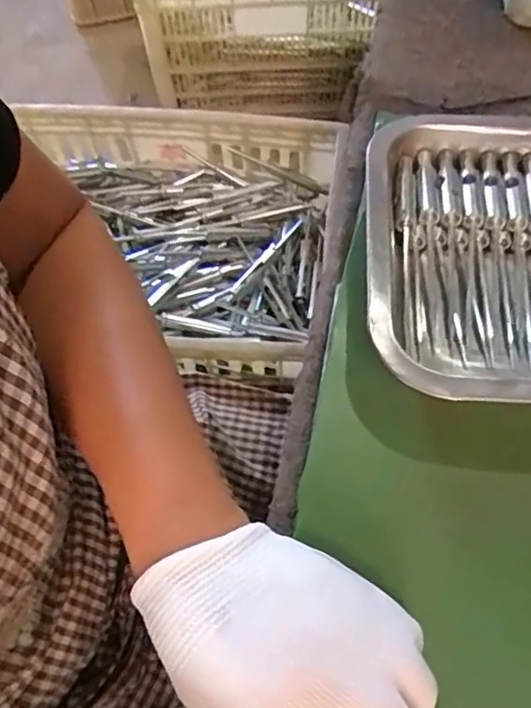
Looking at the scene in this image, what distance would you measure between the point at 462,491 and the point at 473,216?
0.158m

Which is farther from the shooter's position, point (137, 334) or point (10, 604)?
point (137, 334)

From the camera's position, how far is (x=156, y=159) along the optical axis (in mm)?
873

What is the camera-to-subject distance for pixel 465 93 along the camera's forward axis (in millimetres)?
428

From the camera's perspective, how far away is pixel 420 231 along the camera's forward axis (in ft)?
1.127

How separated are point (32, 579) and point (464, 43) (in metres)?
0.464

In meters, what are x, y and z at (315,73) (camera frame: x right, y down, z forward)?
(0.095, -0.521, 1.140)

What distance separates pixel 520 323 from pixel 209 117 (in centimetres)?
59.1

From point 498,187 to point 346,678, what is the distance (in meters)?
0.278

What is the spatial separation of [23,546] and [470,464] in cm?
21.1

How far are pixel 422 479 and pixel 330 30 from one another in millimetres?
1004

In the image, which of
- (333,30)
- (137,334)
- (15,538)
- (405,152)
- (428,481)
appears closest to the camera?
(15,538)

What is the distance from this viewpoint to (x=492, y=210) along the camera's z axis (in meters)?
0.339

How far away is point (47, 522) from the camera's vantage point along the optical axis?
258 millimetres

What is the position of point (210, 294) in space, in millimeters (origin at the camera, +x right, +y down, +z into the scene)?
(-72, -77, 786)

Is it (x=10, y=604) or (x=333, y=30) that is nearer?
(x=10, y=604)

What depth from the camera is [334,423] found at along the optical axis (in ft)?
0.991

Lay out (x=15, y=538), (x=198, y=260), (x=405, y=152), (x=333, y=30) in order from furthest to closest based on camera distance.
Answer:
(x=333, y=30) → (x=198, y=260) → (x=405, y=152) → (x=15, y=538)

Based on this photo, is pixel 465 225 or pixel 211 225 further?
pixel 211 225

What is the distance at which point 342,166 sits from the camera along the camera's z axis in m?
0.798

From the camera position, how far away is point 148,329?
13.19 inches

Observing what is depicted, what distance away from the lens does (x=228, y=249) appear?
31.77 inches

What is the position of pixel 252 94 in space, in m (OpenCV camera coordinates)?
(-0.024, -0.494, 1.167)
